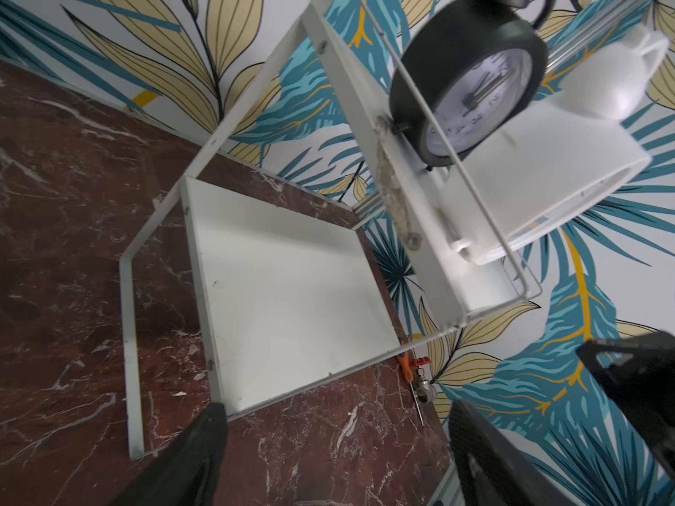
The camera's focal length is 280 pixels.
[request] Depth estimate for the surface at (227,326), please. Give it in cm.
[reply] 22.7
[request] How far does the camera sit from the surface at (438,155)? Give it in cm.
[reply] 20.6
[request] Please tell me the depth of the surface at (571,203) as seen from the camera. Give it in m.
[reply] 0.168
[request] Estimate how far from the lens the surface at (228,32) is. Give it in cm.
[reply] 44.0
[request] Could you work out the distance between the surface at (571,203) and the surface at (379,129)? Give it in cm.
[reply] 12.3
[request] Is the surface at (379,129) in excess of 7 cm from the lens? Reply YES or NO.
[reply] YES
